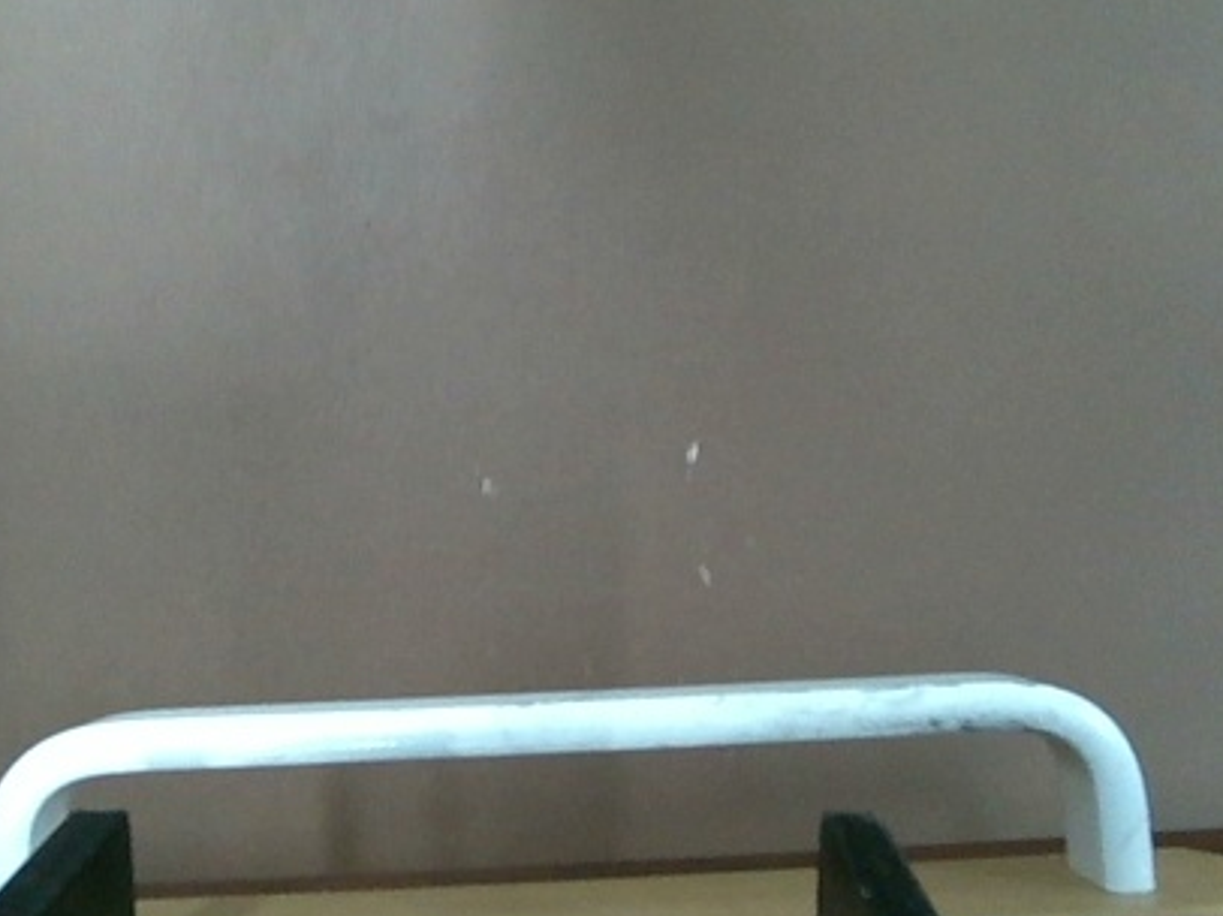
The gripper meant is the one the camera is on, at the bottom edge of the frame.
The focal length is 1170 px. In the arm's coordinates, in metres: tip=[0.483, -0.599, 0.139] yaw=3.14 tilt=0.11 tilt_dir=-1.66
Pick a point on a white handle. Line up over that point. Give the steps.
White handle: pixel (441, 727)
Going straight down, the gripper lands at: (506, 684)
Error right in the image ≈ -0.006 m
Error up in the image ≈ 0.016 m, after correcting for the viewing angle (in raw pixels, the point is below the landing spot)
Image right, in the arm's axes = (cos(yaw), sin(yaw)) = (cos(3.14), sin(3.14)) = (-1.000, 0.002)
Image up, in the arm's axes = (-sin(yaw), cos(yaw)) = (-0.002, -1.000)
Move = error right * image right + error up * image up = -0.006 * (-1.000, 0.002) + 0.016 * (-0.002, -1.000) = (0.006, -0.016) m
New position = tip + move = (0.483, -0.599) + (0.006, -0.016) = (0.489, -0.615) m
Distance to move = sqrt(0.006^2 + (-0.016)^2) = 0.017 m
Already lined up (within 0.02 m)? 0.017 < 0.02, so yes
